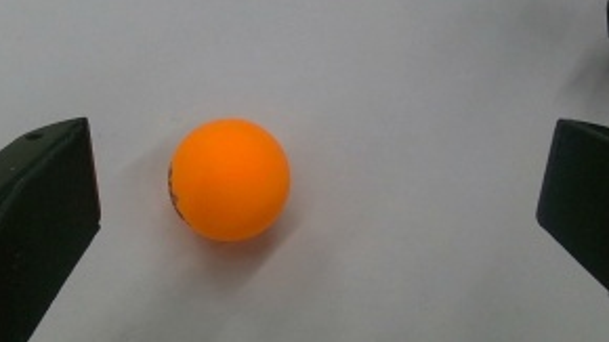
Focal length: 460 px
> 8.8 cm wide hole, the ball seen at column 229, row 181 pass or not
yes
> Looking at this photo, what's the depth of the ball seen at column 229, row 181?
approx. 13.9 cm
